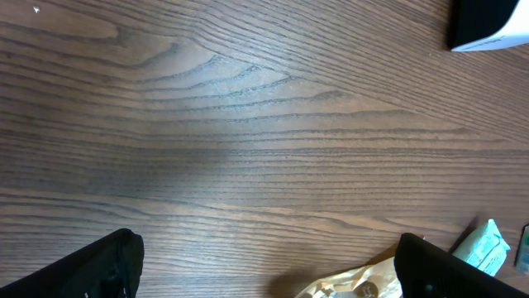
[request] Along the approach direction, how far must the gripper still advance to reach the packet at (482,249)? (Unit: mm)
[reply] Approx. 182 mm.
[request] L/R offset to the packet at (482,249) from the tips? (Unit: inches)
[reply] It's 11.1 in to the right.
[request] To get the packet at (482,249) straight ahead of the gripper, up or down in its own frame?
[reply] Move down.
